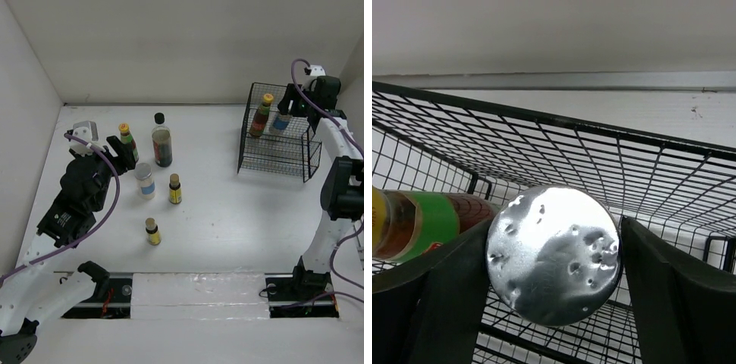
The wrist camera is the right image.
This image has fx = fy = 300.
Prompt: Estimate depth: the white silver-lidded jar at (554,255). I need it in centimetres.
Response: approx. 11.5 cm

Prompt: Ignore everything else; how wide is the white silver-lidded jar at (554,255) in centimetres?
Response: approx. 5.2 cm

